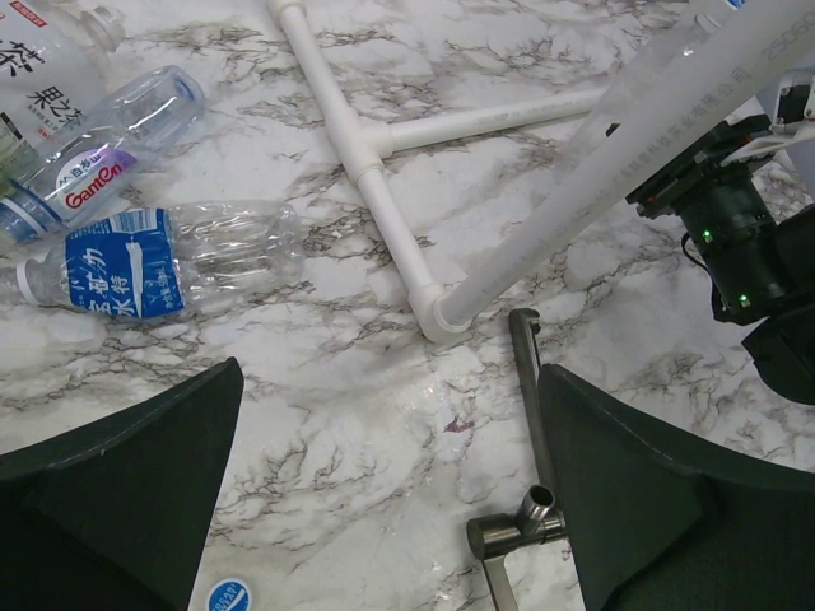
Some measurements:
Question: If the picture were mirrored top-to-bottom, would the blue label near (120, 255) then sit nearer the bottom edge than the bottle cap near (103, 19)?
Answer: No

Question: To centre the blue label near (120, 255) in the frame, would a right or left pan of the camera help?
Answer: Left

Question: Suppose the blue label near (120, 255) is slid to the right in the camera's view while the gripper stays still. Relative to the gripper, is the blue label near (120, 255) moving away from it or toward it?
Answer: Toward it

